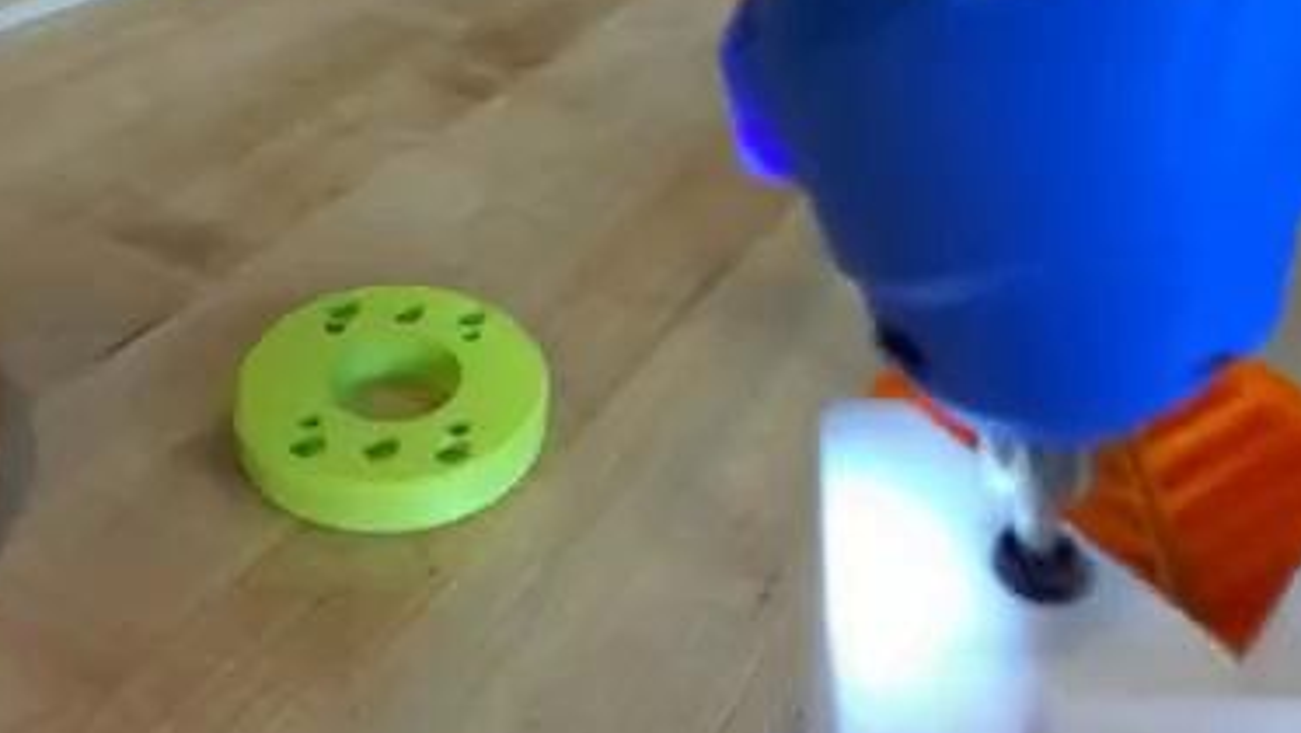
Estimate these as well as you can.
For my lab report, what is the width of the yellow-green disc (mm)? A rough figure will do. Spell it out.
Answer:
Eighty-five millimetres
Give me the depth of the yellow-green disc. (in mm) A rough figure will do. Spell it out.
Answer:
Three hundred eighty-seven millimetres
